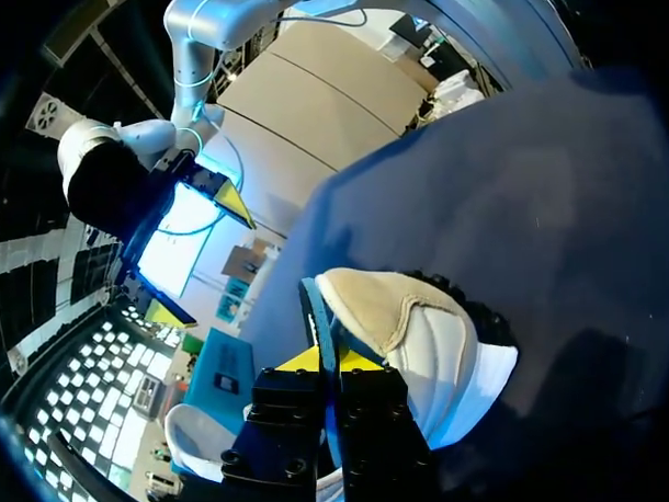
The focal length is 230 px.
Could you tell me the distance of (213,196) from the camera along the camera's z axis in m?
0.15

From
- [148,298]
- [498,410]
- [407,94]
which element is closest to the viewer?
[498,410]

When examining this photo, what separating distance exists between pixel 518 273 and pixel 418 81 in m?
3.14

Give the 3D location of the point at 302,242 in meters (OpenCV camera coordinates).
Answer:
(-0.099, -0.025, 0.710)

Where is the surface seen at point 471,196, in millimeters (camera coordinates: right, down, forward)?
(139, -56, 203)

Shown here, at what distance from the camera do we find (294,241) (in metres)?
0.82

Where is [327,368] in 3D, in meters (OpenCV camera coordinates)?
(-0.003, 0.050, 0.090)

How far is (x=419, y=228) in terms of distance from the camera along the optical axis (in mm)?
256

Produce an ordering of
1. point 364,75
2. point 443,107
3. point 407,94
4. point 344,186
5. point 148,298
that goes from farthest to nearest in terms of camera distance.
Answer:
point 407,94 → point 364,75 → point 443,107 → point 344,186 → point 148,298

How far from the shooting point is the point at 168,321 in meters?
0.13

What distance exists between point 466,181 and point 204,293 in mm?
2006

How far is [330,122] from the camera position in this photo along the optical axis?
2.06m

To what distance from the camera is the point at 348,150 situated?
85.47 inches

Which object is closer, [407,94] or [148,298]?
[148,298]

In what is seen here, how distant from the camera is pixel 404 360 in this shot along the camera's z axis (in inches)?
3.12

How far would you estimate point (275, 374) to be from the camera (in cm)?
7.9

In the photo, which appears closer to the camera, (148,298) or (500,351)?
(500,351)

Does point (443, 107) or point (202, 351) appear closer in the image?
point (202, 351)

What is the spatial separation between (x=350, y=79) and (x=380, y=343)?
8.889ft

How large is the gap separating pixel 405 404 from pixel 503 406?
89mm

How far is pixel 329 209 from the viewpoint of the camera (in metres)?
0.63

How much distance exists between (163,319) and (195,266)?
1.81 meters

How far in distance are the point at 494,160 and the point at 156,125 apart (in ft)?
1.47
